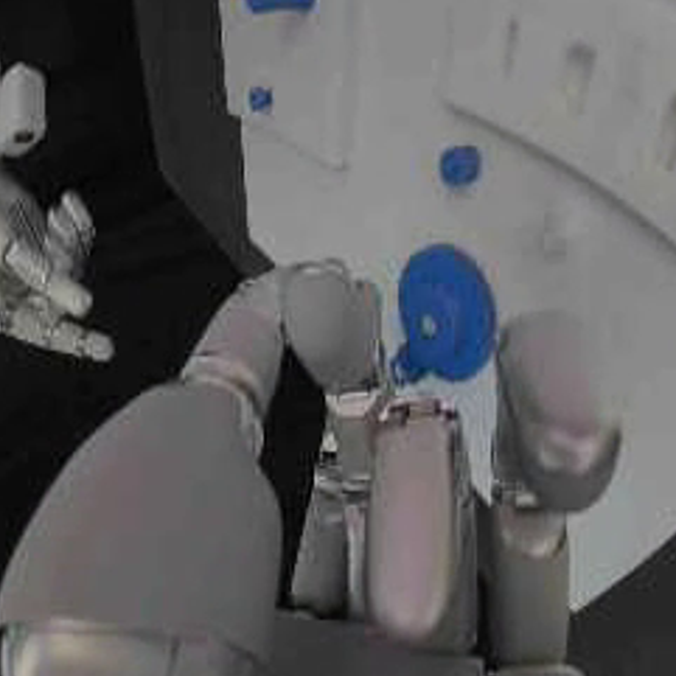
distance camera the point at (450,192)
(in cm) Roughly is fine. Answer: Somewhere near 18 cm.
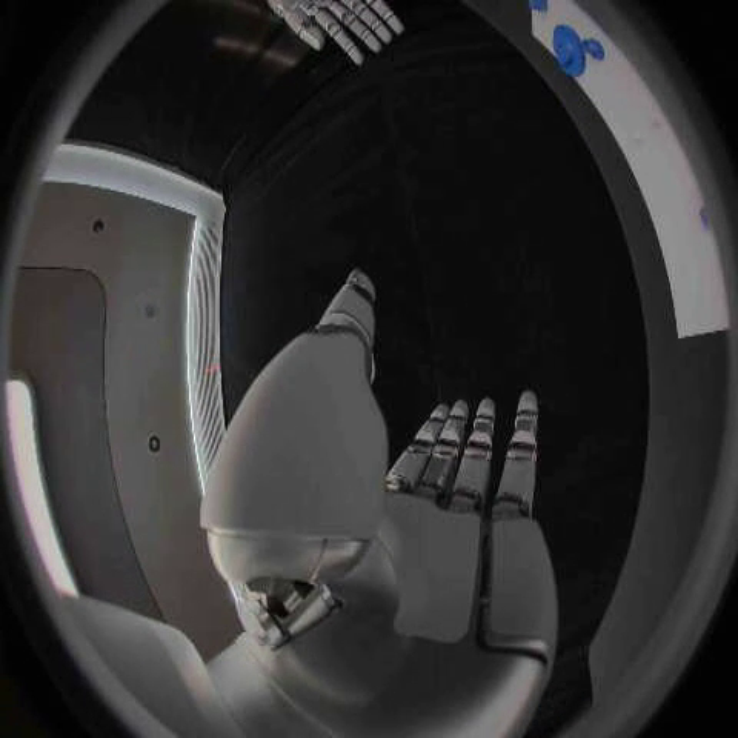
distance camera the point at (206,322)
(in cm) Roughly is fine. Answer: Somewhere near 120 cm.
